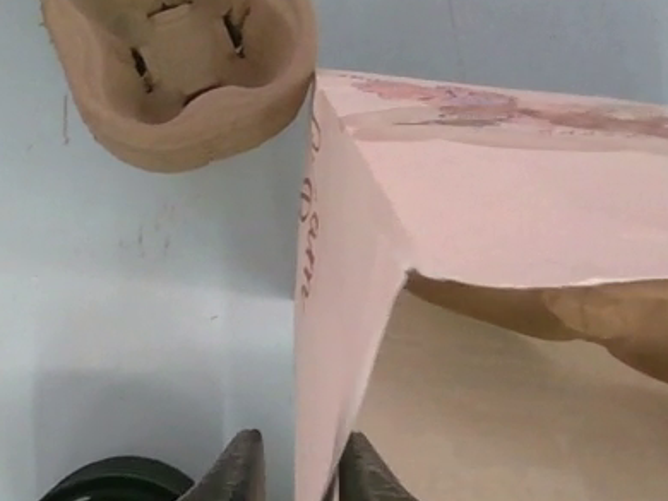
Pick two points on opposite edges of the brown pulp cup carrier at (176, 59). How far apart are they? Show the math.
Physical size ≈ 10.3 cm
Edges: (60, 59), (314, 59)
Apparent size = 314 - 60 = 254 px
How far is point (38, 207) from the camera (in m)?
0.366
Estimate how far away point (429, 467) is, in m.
0.291
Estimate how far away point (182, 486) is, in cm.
31.5
